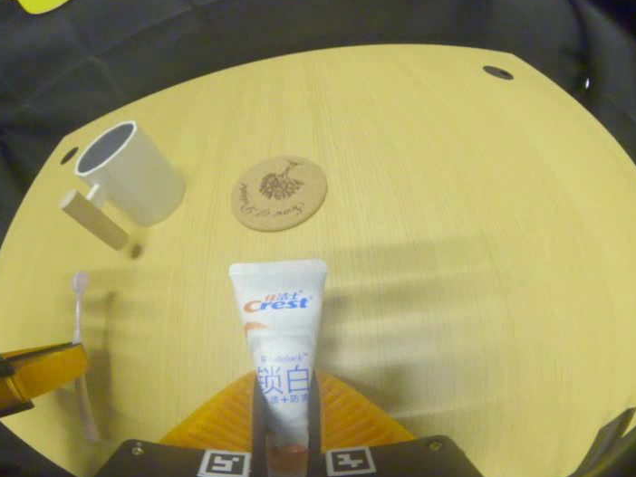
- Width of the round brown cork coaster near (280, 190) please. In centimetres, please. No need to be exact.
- Maybe 10 centimetres.
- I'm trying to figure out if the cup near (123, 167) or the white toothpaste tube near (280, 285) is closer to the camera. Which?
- Should be the white toothpaste tube.
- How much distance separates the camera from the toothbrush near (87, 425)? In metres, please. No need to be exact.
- Approximately 0.17 metres.
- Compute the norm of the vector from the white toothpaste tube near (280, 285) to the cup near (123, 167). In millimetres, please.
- Somewhere around 200 millimetres.
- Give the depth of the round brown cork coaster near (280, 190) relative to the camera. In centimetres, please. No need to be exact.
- Roughly 27 centimetres.
